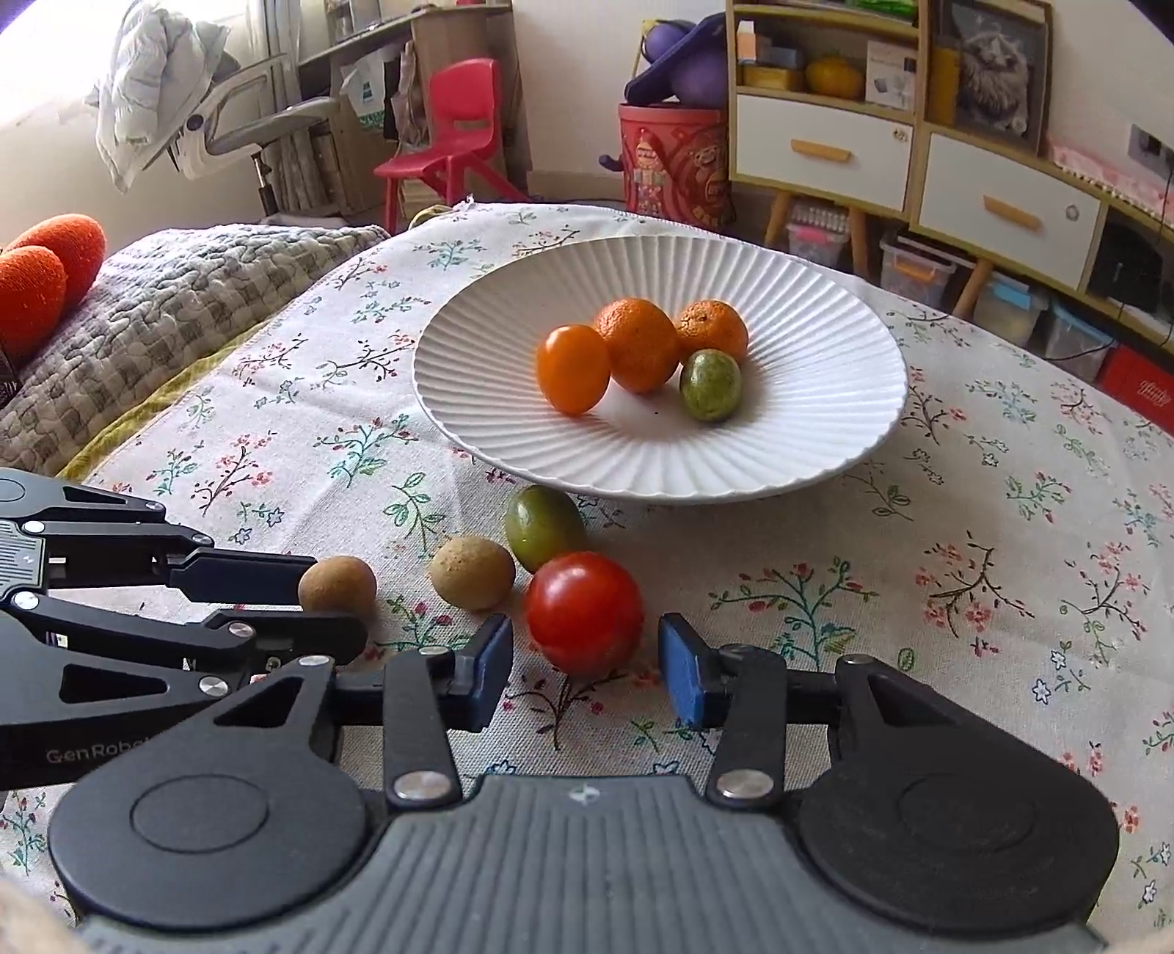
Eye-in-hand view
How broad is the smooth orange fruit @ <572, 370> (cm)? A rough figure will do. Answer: ~3 centimeters
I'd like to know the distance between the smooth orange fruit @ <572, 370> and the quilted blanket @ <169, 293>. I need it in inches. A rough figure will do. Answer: ~14 inches
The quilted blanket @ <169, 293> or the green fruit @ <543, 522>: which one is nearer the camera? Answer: the green fruit
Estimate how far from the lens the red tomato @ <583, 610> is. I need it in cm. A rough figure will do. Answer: ~15 centimeters
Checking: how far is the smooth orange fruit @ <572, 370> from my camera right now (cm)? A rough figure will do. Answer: ~22 centimeters
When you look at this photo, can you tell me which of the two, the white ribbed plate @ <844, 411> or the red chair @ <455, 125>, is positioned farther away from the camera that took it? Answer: the red chair
